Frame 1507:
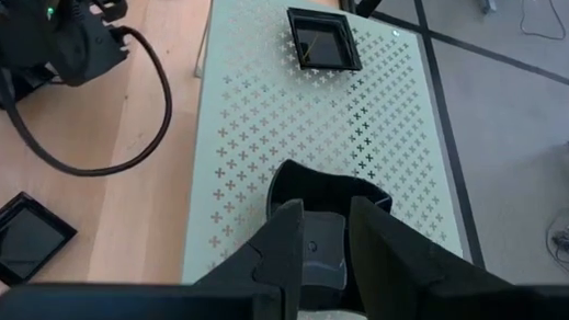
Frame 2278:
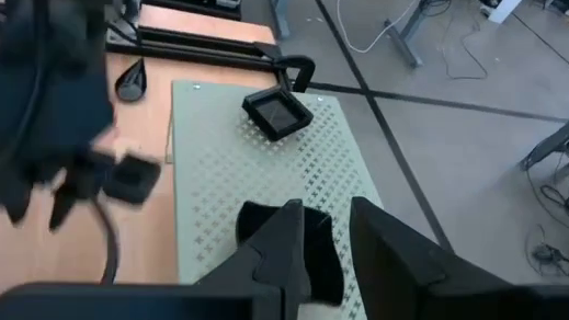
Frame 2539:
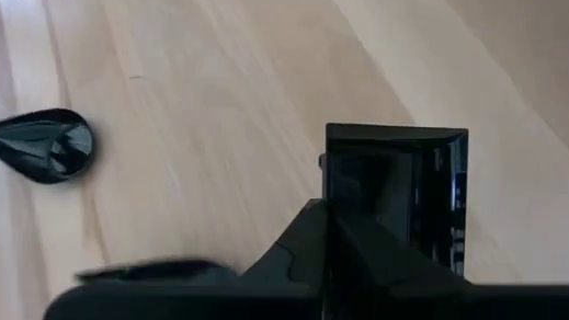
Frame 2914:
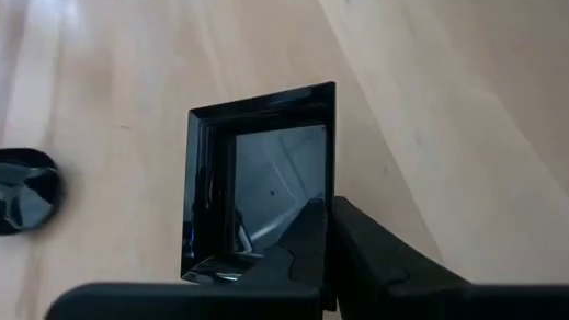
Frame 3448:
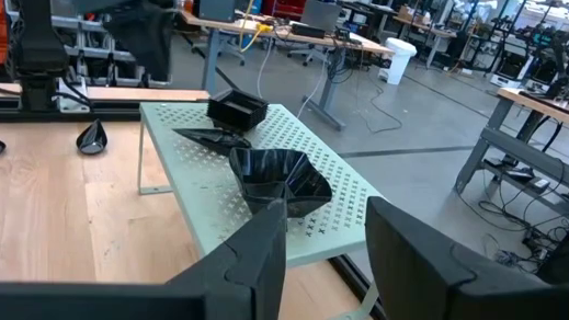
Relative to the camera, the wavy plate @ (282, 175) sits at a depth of 386 millimetres.
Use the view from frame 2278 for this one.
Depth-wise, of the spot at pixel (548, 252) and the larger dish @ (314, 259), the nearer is the larger dish @ (314, 259).
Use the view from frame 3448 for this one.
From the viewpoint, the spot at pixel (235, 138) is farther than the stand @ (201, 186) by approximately 102 millimetres.
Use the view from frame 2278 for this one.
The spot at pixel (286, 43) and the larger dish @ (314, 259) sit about 2377 millimetres from each other.
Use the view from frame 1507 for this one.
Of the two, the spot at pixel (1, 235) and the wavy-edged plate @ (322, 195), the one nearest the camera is the wavy-edged plate @ (322, 195).
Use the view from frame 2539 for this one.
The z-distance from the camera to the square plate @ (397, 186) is 112 millimetres.
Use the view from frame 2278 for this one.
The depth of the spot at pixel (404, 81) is 2664 millimetres.
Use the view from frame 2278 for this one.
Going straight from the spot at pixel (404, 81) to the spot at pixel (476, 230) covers 1245 millimetres.
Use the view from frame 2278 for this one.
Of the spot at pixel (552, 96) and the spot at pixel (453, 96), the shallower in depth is the spot at pixel (453, 96).
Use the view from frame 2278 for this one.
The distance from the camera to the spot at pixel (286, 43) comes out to 2513 millimetres.
